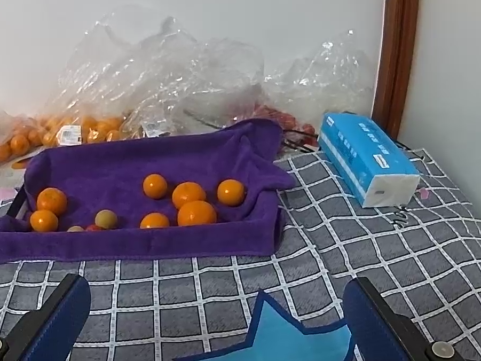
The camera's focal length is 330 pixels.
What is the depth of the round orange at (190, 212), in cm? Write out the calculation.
Actual size: about 4.0 cm
Edge pixels: (177, 214), (215, 211)
Size in pixels = sqrt((215 - 177)^2 + (214 - 211)^2) = 38 px
Depth = focal length * actual size / size in pixels = 330 * 4.0 / 38 = 34.7 cm
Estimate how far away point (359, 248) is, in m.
0.333
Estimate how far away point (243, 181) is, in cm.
43.1
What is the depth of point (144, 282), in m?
0.324
